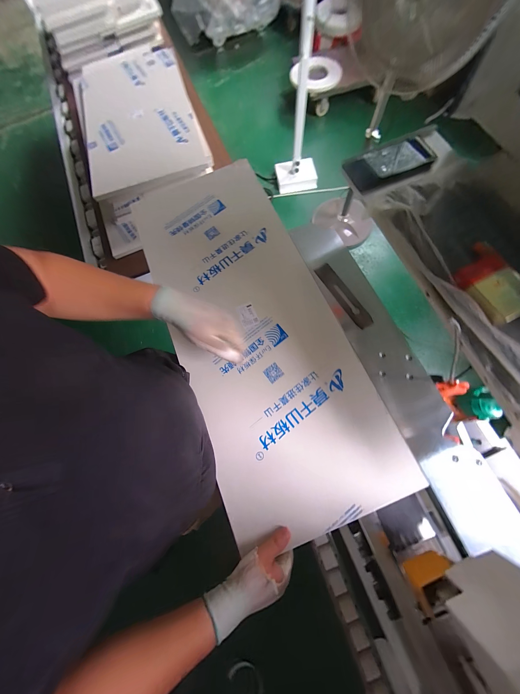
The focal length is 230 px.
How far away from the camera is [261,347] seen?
0.51 metres

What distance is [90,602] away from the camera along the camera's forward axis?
0.20m

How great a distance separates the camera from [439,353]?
1.40 metres

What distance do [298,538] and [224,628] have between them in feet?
0.51

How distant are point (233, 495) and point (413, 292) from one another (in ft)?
5.32

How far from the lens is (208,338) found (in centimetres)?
36.7

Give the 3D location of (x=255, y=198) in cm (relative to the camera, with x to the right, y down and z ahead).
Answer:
(-1.2, -40.5, 63.0)

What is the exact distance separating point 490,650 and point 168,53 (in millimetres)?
1804

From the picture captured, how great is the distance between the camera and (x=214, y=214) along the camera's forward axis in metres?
0.63

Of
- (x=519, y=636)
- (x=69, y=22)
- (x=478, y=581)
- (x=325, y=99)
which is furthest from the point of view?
(x=325, y=99)

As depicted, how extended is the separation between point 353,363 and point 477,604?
1.164 feet

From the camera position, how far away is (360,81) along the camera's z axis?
174.5cm

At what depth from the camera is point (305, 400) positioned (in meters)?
0.47

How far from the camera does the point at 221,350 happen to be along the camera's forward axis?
37.1cm

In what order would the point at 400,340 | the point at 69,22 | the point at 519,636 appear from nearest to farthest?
the point at 519,636 → the point at 400,340 → the point at 69,22

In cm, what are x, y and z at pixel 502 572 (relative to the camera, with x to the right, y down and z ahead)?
(32.2, 30.0, 30.8)

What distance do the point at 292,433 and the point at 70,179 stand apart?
4.884 ft

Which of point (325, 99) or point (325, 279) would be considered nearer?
point (325, 279)

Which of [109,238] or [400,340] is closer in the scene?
[400,340]

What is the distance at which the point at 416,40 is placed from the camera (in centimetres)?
84.2

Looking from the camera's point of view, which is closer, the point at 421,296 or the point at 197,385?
the point at 197,385

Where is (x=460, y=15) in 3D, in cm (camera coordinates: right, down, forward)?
(66.6, -109.8, 76.8)

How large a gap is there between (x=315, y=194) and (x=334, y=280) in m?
1.59
